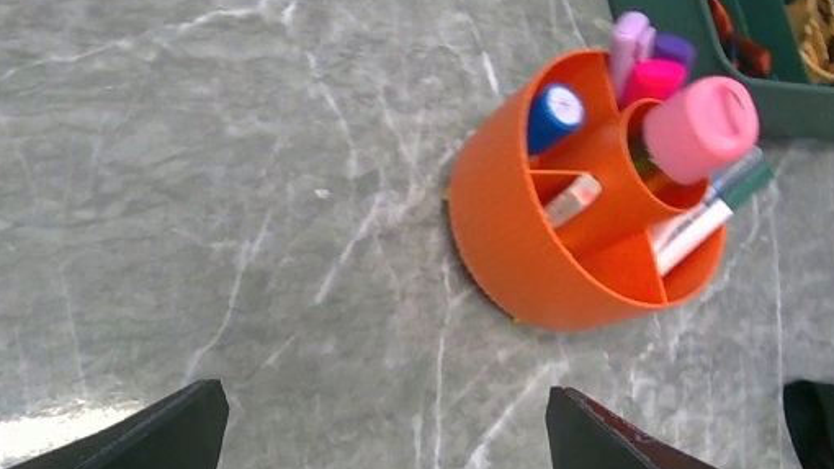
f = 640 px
**Along the line the hand is pointing, how far ahead of the fingertips does the organiser at (551, 285) lie? No need to be exact. Tell me briefly.**
About 136mm along the axis.

**How far must I translate sideways so my jaws align with the organiser at (551, 285)? No need to be exact. Tell me briefly.**
74mm to the right, roughly.

